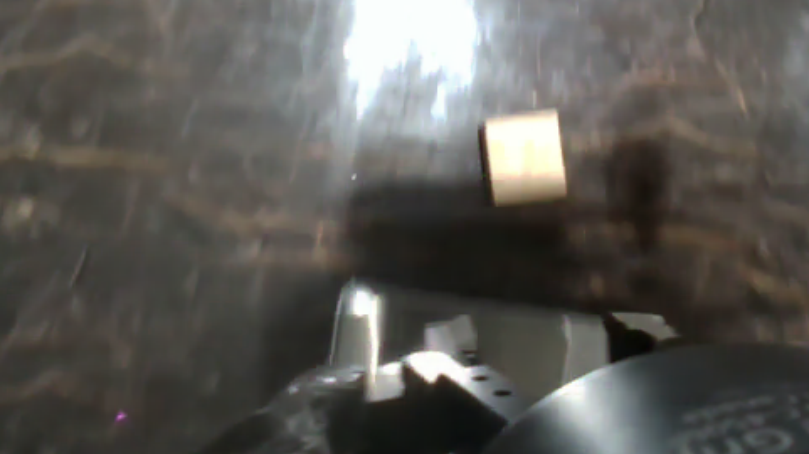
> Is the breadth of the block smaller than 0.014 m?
No.
